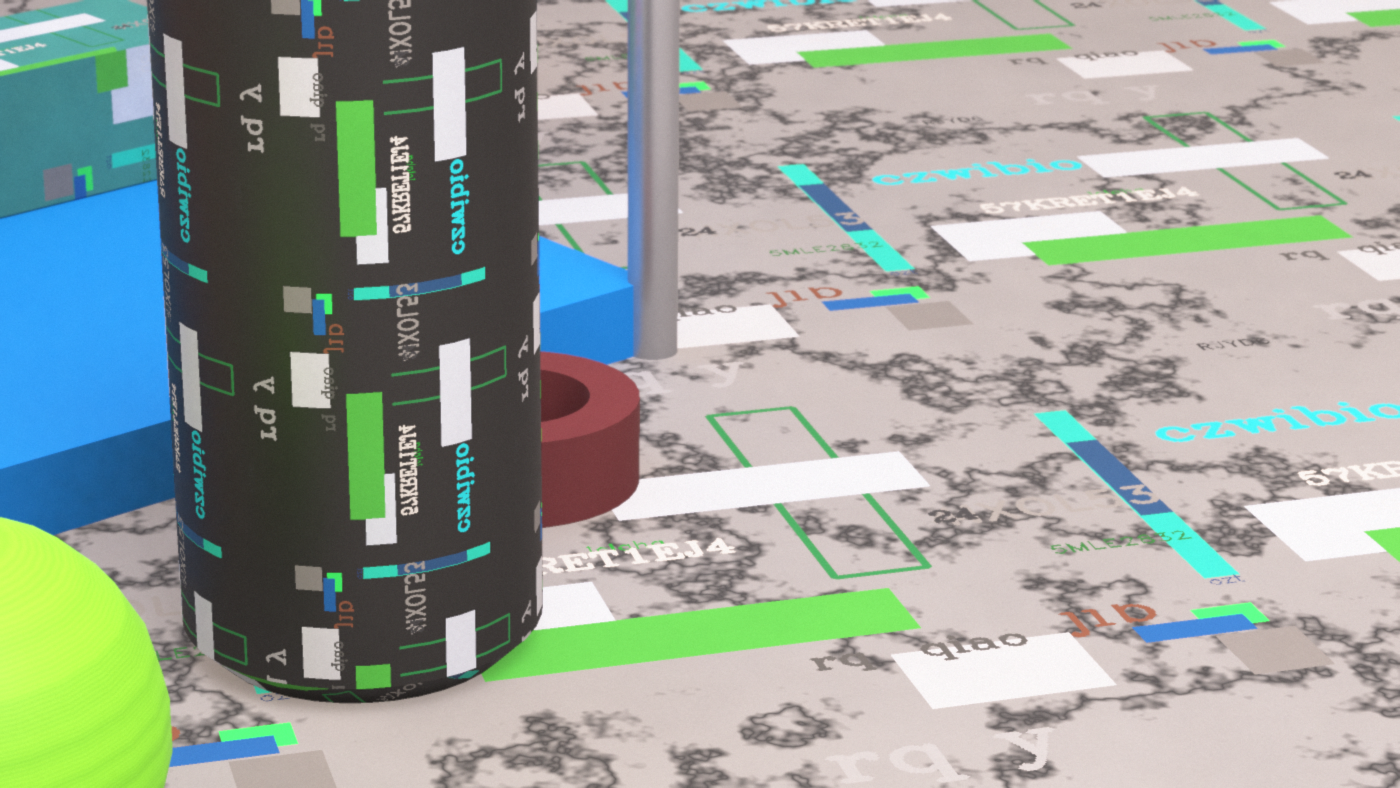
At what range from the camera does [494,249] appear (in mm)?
552

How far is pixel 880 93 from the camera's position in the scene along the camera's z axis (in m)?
0.946

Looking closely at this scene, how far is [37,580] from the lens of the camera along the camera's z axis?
475mm

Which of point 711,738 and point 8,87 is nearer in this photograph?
point 711,738

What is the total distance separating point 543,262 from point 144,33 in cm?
12.8

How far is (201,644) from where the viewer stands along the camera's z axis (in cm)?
58.1

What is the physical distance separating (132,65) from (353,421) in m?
0.267

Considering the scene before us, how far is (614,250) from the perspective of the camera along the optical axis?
2.661 feet

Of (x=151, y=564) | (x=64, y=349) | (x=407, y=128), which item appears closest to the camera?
(x=407, y=128)

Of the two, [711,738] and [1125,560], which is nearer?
[711,738]

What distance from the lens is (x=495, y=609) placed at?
0.577 meters

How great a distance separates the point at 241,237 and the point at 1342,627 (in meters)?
0.225

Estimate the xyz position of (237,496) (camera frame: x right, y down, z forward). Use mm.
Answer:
(-82, 18, 561)

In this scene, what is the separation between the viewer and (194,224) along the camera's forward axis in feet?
1.794

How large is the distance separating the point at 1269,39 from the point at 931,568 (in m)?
0.423

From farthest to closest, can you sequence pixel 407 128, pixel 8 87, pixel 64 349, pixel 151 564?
1. pixel 8 87
2. pixel 64 349
3. pixel 151 564
4. pixel 407 128

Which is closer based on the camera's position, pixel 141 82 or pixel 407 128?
pixel 407 128

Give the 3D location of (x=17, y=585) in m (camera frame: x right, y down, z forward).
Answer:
(-0.102, 0.028, 0.471)

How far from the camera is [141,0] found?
103.9cm

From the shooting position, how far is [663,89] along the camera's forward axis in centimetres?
71.5

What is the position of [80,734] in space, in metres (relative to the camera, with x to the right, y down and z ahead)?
(-0.091, 0.050, 0.466)

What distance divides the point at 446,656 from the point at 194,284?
81 mm
